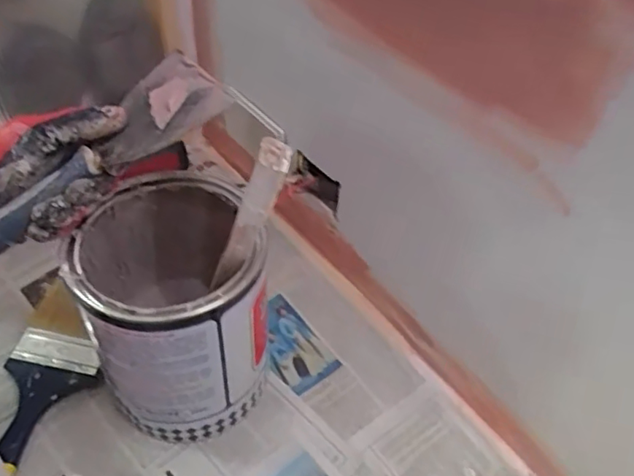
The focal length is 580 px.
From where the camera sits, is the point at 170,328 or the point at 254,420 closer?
the point at 170,328

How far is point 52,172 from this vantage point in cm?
45.1

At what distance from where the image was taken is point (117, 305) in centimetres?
42.7

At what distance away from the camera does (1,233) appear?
43.8 centimetres

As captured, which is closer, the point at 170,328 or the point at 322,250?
the point at 170,328

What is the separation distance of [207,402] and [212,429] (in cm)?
5.6

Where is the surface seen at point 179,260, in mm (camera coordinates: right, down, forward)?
(-146, 24, 614)

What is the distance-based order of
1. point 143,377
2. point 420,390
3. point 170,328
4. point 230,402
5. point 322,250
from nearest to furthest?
point 170,328, point 143,377, point 230,402, point 420,390, point 322,250

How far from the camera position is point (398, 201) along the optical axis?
0.573 m

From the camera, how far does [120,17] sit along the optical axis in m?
0.711

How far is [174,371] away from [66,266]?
11.8cm

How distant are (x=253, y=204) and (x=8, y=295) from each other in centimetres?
41.7

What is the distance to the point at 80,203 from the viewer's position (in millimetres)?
439

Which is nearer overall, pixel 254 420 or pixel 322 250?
pixel 254 420

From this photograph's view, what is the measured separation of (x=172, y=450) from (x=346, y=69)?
398mm

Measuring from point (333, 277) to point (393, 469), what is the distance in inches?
9.69

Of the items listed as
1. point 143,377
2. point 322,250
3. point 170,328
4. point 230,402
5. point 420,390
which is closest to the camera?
point 170,328

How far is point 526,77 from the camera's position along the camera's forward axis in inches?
15.96

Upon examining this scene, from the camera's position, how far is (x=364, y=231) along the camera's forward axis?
0.643 metres

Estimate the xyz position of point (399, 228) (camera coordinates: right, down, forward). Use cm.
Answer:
(8.4, -0.9, 59.4)

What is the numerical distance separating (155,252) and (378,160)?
25.1 centimetres

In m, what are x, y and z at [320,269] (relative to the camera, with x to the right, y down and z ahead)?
(0.005, 0.039, 0.735)

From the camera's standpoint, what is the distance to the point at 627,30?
322 mm
